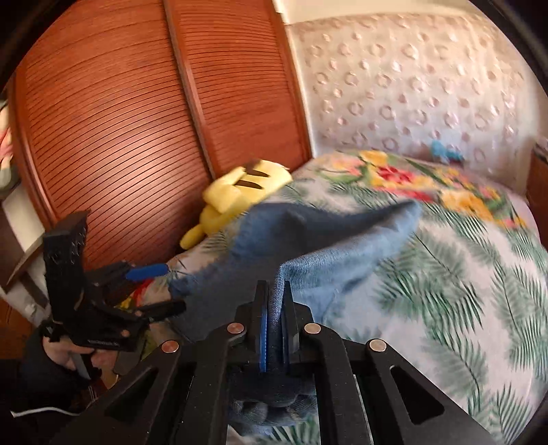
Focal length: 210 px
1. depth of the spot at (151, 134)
628 millimetres.
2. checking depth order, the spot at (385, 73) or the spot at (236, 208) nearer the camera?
The spot at (236, 208).
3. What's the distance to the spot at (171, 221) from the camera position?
794 millimetres.
